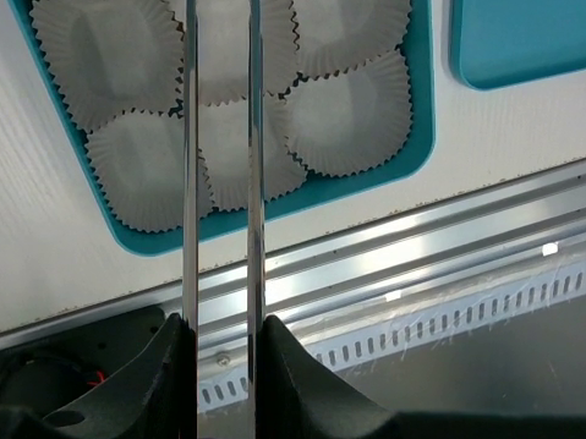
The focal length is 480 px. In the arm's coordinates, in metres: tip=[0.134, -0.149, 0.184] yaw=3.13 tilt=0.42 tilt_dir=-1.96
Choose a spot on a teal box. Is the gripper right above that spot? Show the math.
Teal box: at (125, 232)
Spot straight below the gripper: (185, 182)
Offset right in the picture ≈ -0.036 m
Offset up in the picture ≈ -0.025 m
Picture right, in the arm's axes = (cos(yaw), sin(yaw)) = (cos(3.13), sin(3.13)) = (-1.000, 0.012)
Picture up, in the arm's axes = (-sin(yaw), cos(yaw)) = (-0.012, -1.000)
Move = offset right × picture right + offset up × picture up = -0.036 × (-1.000, 0.012) + (-0.025) × (-0.012, -1.000) = (0.036, 0.025) m
Goal = tip + move = (0.134, -0.149) + (0.036, 0.025) = (0.170, -0.124) m
Length of the move = √(0.036² + 0.025²) = 0.044 m
Lined up (within 0.02 m)? 0.044 ≥ 0.02, so no
